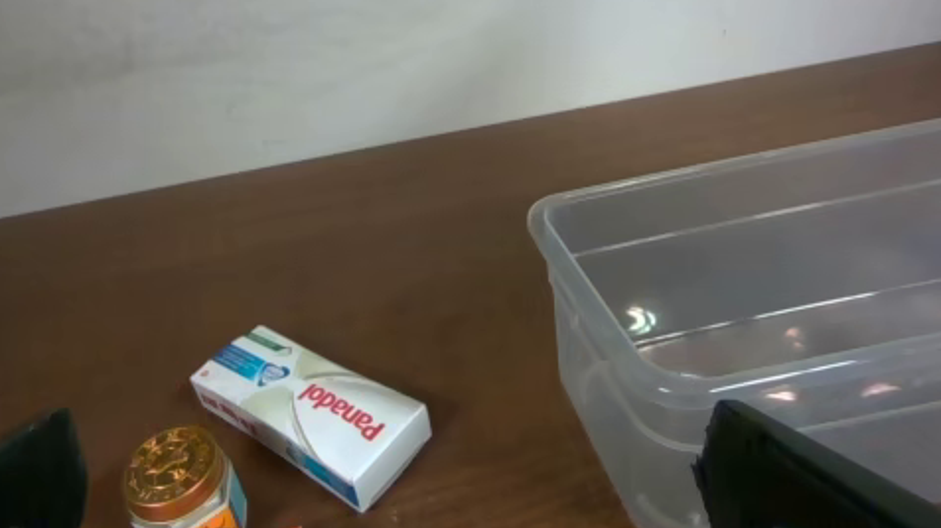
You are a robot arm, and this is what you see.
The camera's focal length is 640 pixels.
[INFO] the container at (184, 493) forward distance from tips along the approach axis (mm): 97
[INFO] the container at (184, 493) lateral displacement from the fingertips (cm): left by 8.0
